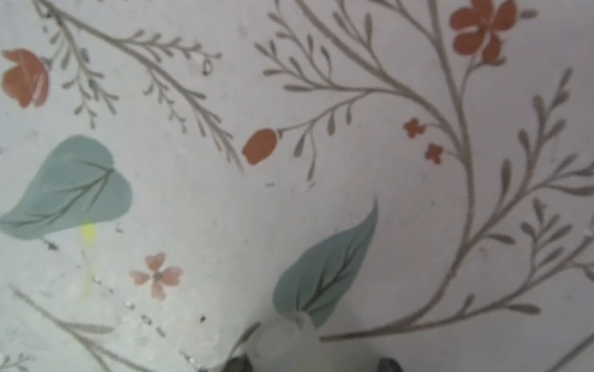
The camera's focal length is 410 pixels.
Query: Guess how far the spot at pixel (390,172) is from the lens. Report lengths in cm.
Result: 8.8
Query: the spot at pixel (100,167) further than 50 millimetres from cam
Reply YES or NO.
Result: YES
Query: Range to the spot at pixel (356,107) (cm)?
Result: 8.5
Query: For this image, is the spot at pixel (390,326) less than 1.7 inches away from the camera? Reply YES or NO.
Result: NO
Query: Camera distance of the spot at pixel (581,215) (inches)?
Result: 3.4
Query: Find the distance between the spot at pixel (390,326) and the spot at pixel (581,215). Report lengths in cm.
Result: 4.7
